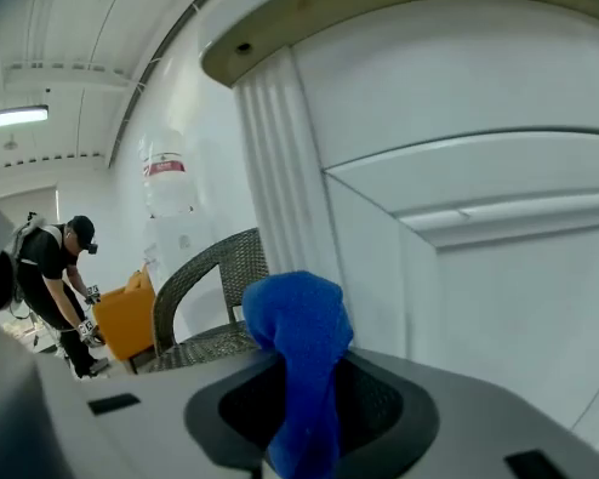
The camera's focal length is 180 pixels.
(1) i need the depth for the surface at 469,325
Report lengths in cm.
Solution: About 7.9 centimetres from the camera.
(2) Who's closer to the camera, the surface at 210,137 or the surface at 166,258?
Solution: Pretty sure it's the surface at 166,258.
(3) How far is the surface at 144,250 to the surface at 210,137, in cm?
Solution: 70.1 centimetres or so.
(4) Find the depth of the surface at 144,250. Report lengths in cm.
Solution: It's about 77.7 centimetres away.
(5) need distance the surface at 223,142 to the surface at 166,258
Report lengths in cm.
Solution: Estimated: 65.2 centimetres.
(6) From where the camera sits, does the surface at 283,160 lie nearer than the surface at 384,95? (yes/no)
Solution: No.
